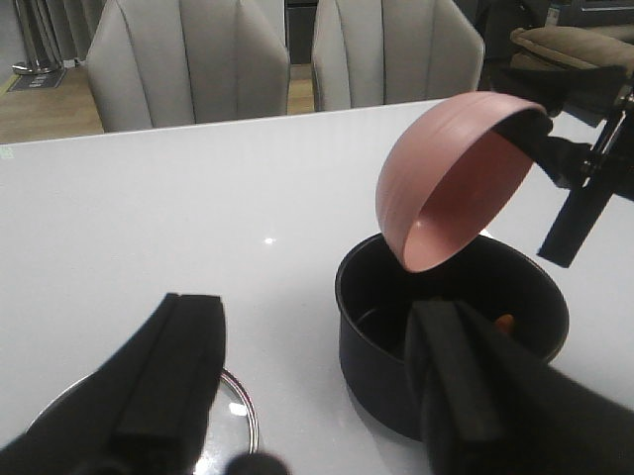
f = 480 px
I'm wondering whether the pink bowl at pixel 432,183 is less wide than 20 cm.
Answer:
yes
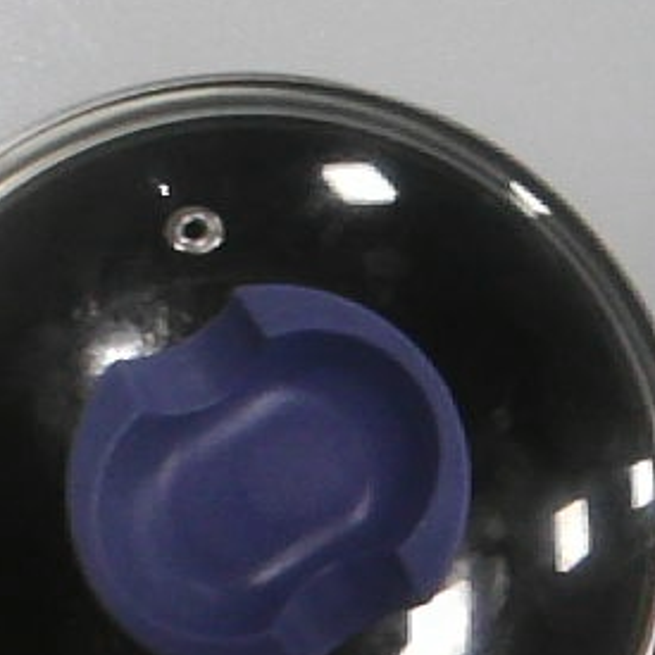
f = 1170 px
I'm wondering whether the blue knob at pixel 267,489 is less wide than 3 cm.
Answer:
no
